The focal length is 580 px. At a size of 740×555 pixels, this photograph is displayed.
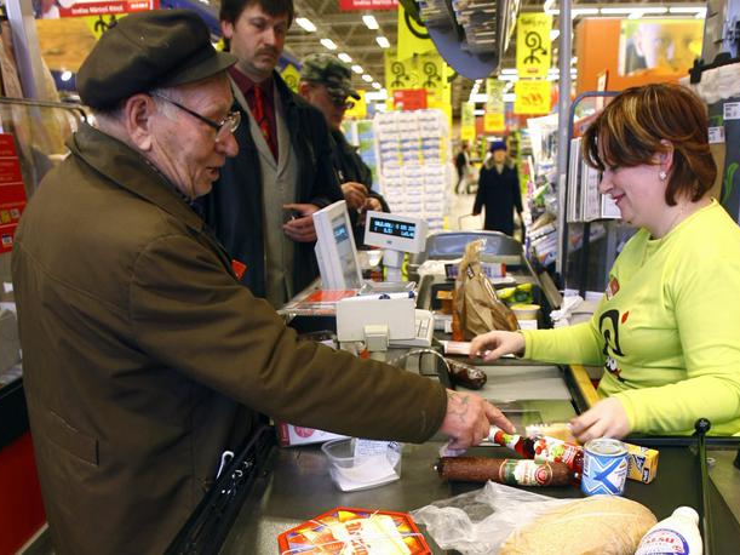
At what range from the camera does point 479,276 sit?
2227 millimetres

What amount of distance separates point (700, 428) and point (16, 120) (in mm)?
3142

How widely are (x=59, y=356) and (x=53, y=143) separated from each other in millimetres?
2453

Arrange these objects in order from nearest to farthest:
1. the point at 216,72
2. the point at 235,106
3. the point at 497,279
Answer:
the point at 216,72 → the point at 235,106 → the point at 497,279

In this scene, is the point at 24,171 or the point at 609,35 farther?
the point at 609,35

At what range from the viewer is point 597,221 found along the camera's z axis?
2991mm

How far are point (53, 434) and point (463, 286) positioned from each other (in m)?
1.46

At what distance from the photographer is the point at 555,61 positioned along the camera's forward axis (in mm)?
18832

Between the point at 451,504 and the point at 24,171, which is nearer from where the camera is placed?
the point at 451,504

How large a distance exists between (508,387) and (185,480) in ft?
3.69

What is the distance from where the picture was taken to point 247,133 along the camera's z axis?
2.51m

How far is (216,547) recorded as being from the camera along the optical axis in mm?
1012

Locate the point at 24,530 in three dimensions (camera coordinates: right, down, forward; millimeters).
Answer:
(-1568, 1148, 2667)

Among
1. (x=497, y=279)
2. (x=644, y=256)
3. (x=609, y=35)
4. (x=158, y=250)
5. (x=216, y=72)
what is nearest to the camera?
(x=158, y=250)

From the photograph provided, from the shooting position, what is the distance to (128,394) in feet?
3.78

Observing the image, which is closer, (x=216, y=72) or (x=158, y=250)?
(x=158, y=250)

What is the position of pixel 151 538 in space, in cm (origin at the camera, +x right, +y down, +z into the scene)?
(-47, 56, 125)

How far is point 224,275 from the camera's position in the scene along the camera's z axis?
3.61 feet

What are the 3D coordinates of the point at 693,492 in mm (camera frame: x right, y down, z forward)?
(625, 415, 1110)

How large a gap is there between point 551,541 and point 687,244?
848mm

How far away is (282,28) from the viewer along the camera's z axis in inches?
101

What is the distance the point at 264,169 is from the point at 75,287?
166cm

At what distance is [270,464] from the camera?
130 cm
